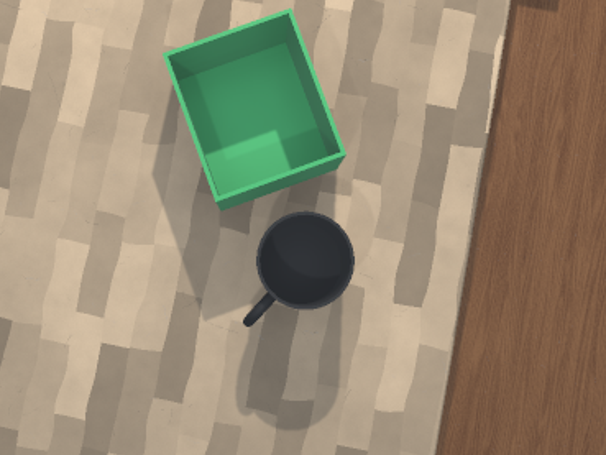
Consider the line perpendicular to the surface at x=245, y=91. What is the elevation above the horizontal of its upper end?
90 deg.

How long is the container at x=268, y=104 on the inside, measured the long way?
13.6 cm.

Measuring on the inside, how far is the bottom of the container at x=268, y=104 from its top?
10.0 cm.

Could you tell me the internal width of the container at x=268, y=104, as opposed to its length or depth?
11.6 cm.

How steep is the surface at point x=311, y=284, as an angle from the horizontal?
0 deg.

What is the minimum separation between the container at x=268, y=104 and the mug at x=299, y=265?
3.3 cm.

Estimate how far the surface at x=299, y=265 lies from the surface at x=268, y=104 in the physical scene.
16.5 cm.

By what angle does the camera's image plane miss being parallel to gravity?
86 deg.

